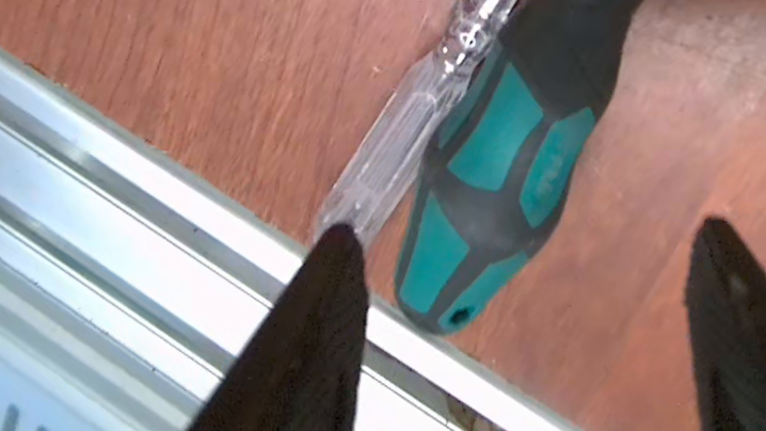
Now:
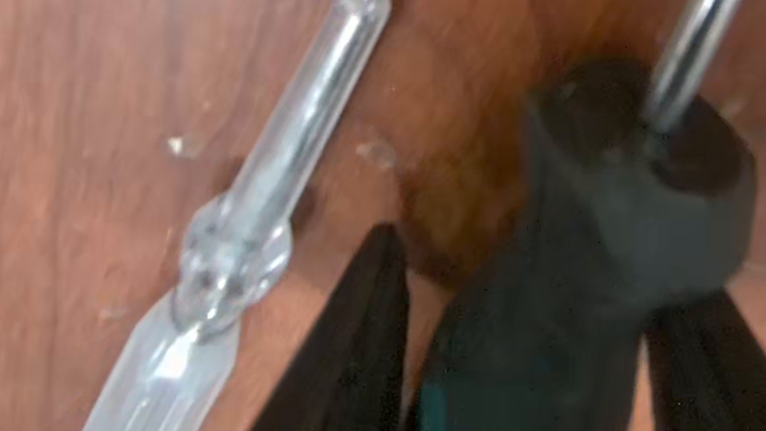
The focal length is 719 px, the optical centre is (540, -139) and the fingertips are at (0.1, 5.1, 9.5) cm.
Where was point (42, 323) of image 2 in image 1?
[338, 69]
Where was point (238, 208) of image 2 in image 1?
[474, 2]
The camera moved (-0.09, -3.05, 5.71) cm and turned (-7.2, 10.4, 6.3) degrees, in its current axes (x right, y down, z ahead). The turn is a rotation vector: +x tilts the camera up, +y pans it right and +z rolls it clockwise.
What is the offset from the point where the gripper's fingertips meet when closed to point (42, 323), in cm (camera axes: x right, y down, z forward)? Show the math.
Match in image 1: (338, 69)
Lens distortion: small
With the camera's turn undone = (338, 69) rotated by (7.2, -10.4, -6.3) degrees = (218, 13)
Parallax in y = 13 − 323 = -310 px
Pixels from centre = 13 − (-139) = 152 px
Depth = (focal length × move down − pixels from centre × move ahead) / parallax = (719 × (-3.05) − 152 × 5.71) / (-310) = (-2192.95 − 867.92) / (-310) = -3060.87 / (-310) = 9.9 cm
Right of the camera ≈ -6.9 cm
Down from the camera ≈ 5.9 cm
Offset = (right, down, depth) − fingertips = (-6.9, 5.9, 9.9) − (0.1, 5.1, 9.5) = (-7.0, 0.8, 0.4) cm
Between the fingers? no
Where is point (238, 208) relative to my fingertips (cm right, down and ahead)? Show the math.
Match in image 1: (474, 2)
Lens distortion: small
With the camera's turn undone = (474, 2) rotated by (7.2, -10.4, -6.3) degrees = (353, -73)
Parallax in y = -73 − 208 = -281 px
Pixels from centre = -73 − (-139) = 66 px
Depth = (focal length × move down − pixels from centre × move ahead) / parallax = (719 × (-3.05) − 66 × 5.71) / (-281) = (-2192.95 − 376.86) / (-281) = -2569.81 / (-281) = 9.1 cm
Right of the camera ≈ -3.8 cm
Down from the camera ≈ 4.1 cm
Offset = (right, down, depth) − fingertips = (-3.8, 4.1, 9.1) − (0.1, 5.1, 9.5) = (-3.9, -1.0, -0.4) cm
Between the fingers? maybe
